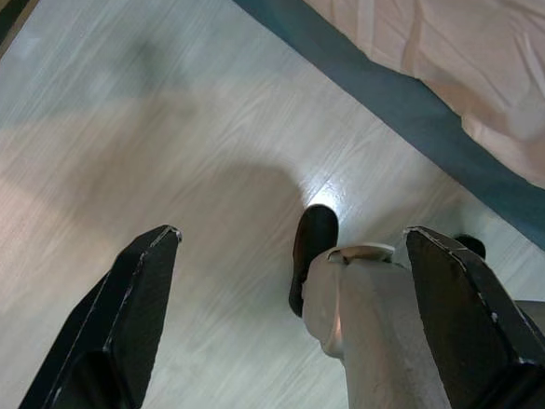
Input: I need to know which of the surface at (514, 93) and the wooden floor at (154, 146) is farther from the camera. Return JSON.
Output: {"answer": "wooden floor at (154, 146)"}
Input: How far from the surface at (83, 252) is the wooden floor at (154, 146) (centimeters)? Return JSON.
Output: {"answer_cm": 21.1}
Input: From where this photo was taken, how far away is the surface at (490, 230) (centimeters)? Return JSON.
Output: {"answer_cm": 64.0}
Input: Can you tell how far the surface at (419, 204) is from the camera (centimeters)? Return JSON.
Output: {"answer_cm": 62.7}
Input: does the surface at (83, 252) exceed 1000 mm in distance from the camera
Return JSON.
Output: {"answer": false}
